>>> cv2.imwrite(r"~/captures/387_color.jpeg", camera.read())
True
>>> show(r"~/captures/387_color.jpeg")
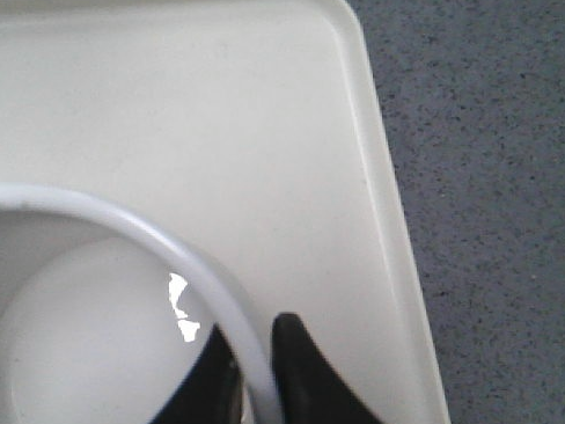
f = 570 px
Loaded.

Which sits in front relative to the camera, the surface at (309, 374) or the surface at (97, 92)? The surface at (309, 374)
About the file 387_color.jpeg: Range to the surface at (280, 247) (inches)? 10.6 inches
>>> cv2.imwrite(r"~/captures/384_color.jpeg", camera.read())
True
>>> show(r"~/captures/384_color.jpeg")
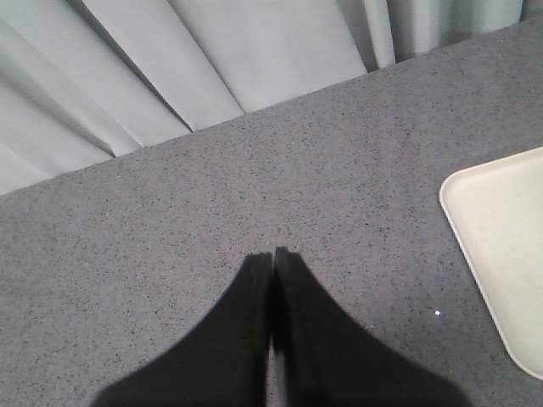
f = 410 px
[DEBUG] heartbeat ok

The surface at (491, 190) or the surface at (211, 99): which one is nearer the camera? The surface at (491, 190)
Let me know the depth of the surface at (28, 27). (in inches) 18.6 inches
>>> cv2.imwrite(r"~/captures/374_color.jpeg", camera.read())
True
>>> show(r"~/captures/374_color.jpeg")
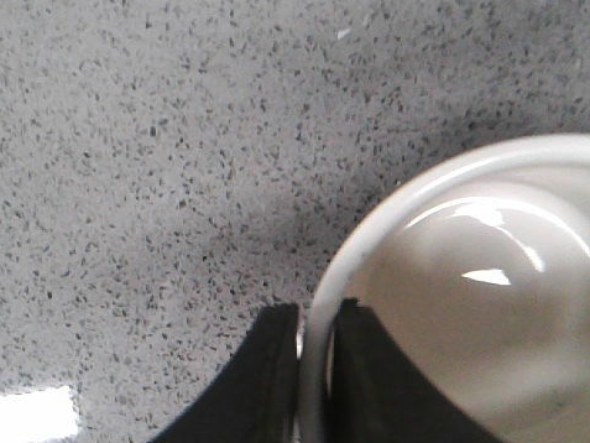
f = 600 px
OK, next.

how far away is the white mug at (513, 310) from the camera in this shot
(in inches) 7.3 inches
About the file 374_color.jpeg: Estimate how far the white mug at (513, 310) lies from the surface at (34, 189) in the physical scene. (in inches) 7.0 inches
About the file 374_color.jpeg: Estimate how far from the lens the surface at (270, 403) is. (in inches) 3.3 inches
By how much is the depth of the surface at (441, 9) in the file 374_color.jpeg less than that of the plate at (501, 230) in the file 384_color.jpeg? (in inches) 9.2 inches
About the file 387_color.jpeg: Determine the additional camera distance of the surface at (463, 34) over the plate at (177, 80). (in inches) 1.9 inches
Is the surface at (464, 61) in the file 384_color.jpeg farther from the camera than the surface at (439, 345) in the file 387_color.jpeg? Yes
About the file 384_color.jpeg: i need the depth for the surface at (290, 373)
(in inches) 2.9 inches
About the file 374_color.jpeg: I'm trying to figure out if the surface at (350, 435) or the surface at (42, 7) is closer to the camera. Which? The surface at (350, 435)
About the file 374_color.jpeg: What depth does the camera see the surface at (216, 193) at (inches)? 8.5 inches
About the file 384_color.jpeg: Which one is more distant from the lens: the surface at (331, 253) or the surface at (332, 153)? The surface at (332, 153)
